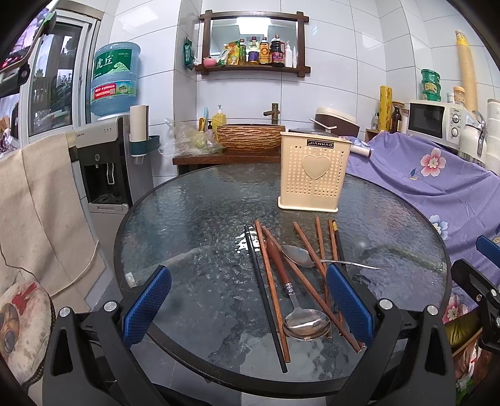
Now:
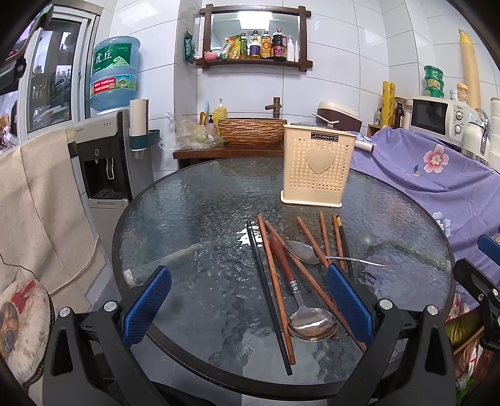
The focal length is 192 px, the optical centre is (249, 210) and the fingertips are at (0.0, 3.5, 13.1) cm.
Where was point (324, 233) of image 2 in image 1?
[319, 238]
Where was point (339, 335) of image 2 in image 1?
[333, 335]
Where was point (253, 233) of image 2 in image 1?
[251, 238]
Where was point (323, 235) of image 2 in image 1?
[319, 240]
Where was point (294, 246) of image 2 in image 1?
[290, 250]
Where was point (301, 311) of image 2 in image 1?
[296, 312]
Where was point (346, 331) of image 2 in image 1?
[340, 331]
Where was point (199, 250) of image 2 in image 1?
[199, 254]
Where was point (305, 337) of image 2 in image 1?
[299, 336]
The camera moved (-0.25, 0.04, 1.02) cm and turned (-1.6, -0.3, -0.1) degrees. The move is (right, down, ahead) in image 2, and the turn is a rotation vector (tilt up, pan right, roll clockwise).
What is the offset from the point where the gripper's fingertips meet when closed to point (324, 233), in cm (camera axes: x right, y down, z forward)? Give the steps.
Match in image 1: (319, 238)
Lens distortion: small
Corrected for the turn = (319, 238) rotated by (1.6, 0.3, 0.1) degrees = (320, 233)
Parallax in x = 320 - 324 = -4 px, too small to triangulate
Estimated depth ≈ 28.7 cm
Right of the camera ≈ 11.8 cm
Down from the camera ≈ 3.8 cm
Offset = (right, down, depth) - fingertips = (11.8, 3.8, 28.7) - (0.0, 3.5, 13.1) = (11.8, 0.3, 15.6) cm
If I closed now, would that point be between the fingertips? no
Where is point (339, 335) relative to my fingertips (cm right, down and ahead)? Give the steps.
Match in image 1: (333, 335)
Lens distortion: too large to triangulate
Estimated depth ≈ 14.5 cm
Right of the camera ≈ 8.9 cm
Down from the camera ≈ 12.5 cm
Offset = (right, down, depth) - fingertips = (8.9, 12.5, 14.5) - (0.0, 3.5, 13.1) = (8.9, 9.0, 1.4) cm
If I closed now, would that point be between the fingertips? no
